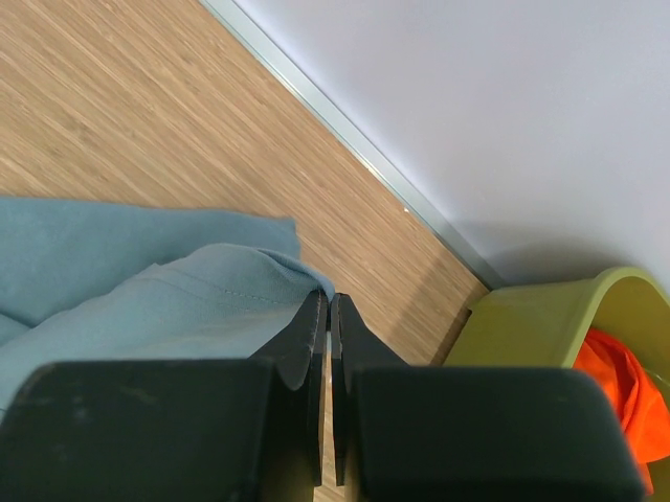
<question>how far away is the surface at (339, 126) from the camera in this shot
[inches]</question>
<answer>~17.0 in</answer>
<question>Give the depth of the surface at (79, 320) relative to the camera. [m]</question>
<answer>~0.297 m</answer>
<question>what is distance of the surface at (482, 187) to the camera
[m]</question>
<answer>~0.427 m</answer>
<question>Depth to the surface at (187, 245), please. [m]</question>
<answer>~0.351 m</answer>
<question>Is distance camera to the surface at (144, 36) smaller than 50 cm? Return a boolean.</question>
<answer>true</answer>
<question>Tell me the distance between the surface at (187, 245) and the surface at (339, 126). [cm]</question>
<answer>~19.9 cm</answer>
